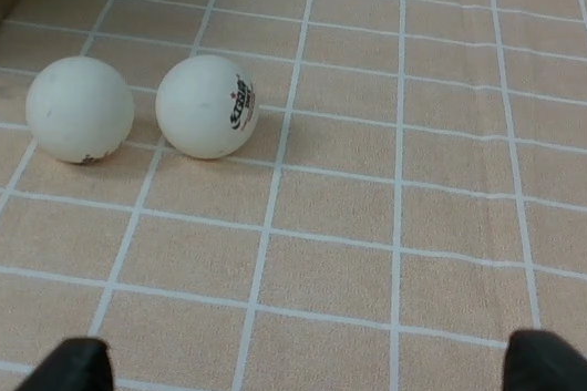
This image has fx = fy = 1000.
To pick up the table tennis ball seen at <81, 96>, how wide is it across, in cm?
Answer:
Best guess: 3.9 cm.
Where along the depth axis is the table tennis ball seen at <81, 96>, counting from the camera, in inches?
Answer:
It's 14.3 in away.
